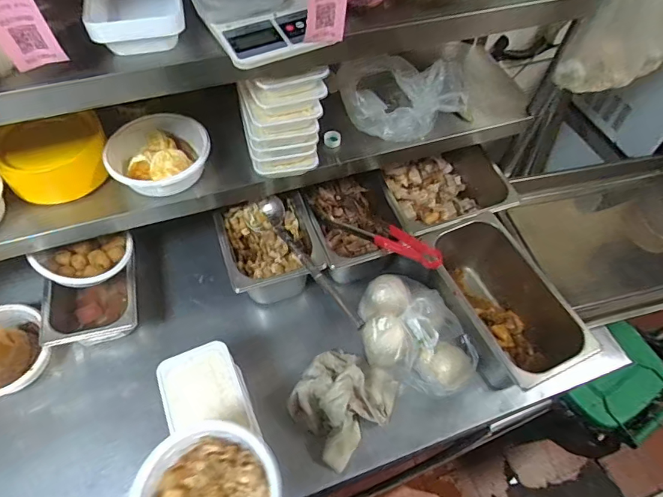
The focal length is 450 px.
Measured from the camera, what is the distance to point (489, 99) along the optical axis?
1003mm

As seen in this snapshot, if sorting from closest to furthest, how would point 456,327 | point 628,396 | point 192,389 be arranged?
point 192,389 → point 456,327 → point 628,396

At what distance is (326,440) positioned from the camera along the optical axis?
0.762 m

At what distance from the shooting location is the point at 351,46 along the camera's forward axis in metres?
1.189

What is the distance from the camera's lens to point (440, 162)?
3.473 ft

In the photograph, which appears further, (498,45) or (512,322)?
(498,45)

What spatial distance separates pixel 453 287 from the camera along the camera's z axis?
805mm

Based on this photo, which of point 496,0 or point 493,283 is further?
point 493,283

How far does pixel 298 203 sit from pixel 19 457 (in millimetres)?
656

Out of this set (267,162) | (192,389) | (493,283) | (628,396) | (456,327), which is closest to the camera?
(192,389)

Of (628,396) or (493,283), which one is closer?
(493,283)

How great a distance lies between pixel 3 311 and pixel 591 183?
1375mm

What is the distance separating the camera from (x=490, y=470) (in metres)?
1.534

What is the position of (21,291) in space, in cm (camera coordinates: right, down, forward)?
(-62.2, 8.6, 89.8)

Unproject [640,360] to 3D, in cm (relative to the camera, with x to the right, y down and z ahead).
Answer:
(84.0, 30.5, 121.9)

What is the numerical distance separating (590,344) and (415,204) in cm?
45.3

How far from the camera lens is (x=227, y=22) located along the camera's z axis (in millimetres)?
577

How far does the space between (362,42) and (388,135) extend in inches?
18.66

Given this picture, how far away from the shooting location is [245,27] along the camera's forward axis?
57.9 cm

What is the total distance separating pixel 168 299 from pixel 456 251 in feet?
2.083

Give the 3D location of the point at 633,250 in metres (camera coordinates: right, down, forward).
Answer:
(0.912, 0.005, 1.351)

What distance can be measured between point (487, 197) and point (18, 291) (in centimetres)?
101.0

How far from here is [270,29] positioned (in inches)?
23.17
